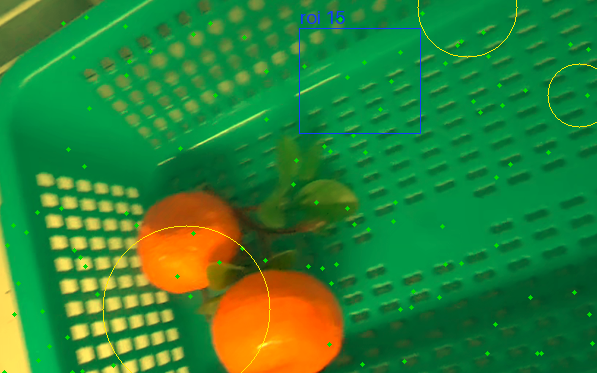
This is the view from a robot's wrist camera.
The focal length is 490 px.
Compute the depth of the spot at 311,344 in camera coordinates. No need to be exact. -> The camera is separated from the spot at 311,344 by 9 inches.
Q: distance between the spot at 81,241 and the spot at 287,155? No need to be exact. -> Taking depth into account, the spot at 81,241 and the spot at 287,155 are 5 inches apart.
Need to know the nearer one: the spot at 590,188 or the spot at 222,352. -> Comparing how far the spot at 590,188 and the spot at 222,352 are from the camera, the nearer is the spot at 222,352.
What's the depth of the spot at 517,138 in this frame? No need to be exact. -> In camera coordinates, the spot at 517,138 has a depth of 12 inches.
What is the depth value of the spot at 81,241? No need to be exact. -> The range from the camera to the spot at 81,241 is 10 inches.
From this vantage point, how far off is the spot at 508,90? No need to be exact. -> In camera coordinates, the spot at 508,90 has a depth of 12 inches.
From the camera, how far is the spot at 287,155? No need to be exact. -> Looking through the camera, the spot at 287,155 is about 12 inches away.
